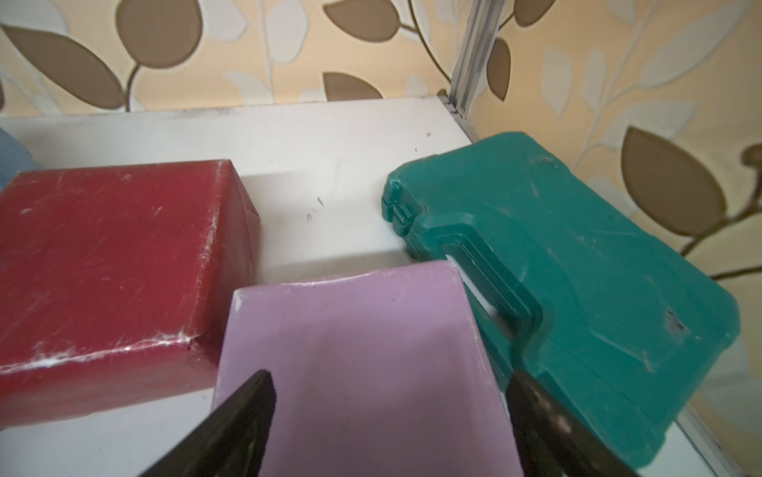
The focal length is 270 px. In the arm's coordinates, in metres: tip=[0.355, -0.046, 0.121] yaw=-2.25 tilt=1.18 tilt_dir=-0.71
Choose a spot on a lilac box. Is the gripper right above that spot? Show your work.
Lilac box: pixel (369, 346)
Going straight down, the gripper lands at: (381, 407)
Offset right in the picture ~ -0.007 m
Offset up in the picture ~ 0.025 m
Picture right, in the arm's axes = (cos(yaw), sin(yaw)) = (cos(-2.25), sin(-2.25)) = (-0.628, -0.778)
Picture up, in the arm's axes = (-sin(yaw), cos(yaw)) = (0.778, -0.628)
Move = offset right * picture right + offset up * picture up = -0.007 * (-0.628, -0.778) + 0.025 * (0.778, -0.628) = (0.024, -0.010) m
Goal = tip + move = (0.355, -0.046) + (0.024, -0.010) = (0.379, -0.056) m
Distance to move = sqrt(0.024**2 + (-0.010)**2) = 0.026 m
Lined up (within 0.02 m)? 0.026 >= 0.02, so no
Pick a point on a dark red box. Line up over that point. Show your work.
Dark red box: pixel (128, 245)
Going straight down, the gripper lands at: (381, 407)
Offset right in the picture ~ -0.156 m
Offset up in the picture ~ 0.073 m
Picture right, in the arm's axes = (cos(yaw), sin(yaw)) = (cos(-2.25), sin(-2.25)) = (-0.628, -0.778)
Picture up, in the arm's axes = (-sin(yaw), cos(yaw)) = (0.778, -0.628)
Move = offset right * picture right + offset up * picture up = -0.156 * (-0.628, -0.778) + 0.073 * (0.778, -0.628) = (0.155, 0.076) m
Goal = tip + move = (0.355, -0.046) + (0.155, 0.076) = (0.510, 0.030) m
Distance to move = sqrt(0.155**2 + 0.076**2) = 0.173 m
Lined up to begin with (within 0.02 m)? 0.173 >= 0.02, so no
